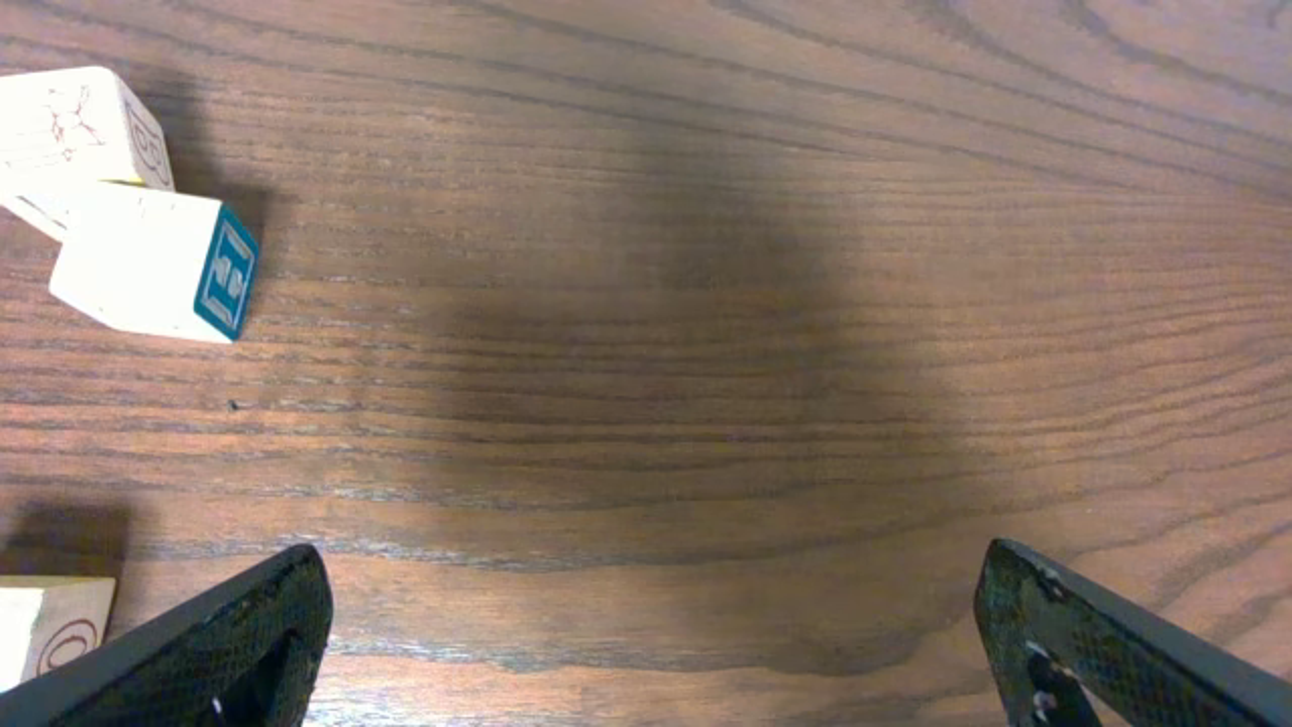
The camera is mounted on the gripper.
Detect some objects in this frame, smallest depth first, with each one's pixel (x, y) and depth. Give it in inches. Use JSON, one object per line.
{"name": "white cube", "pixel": [45, 620], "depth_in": 5.4}
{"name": "white cube", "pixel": [134, 259], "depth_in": 6.1}
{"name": "white cube", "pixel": [77, 124], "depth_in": 6.3}

